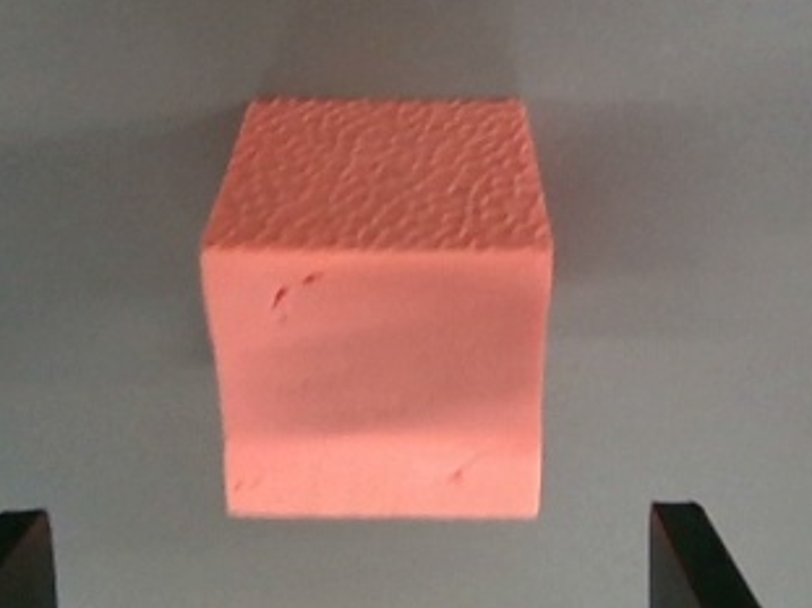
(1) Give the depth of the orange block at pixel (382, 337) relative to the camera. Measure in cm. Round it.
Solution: 18 centimetres
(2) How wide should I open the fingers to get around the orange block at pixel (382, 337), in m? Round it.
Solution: 0.06 metres
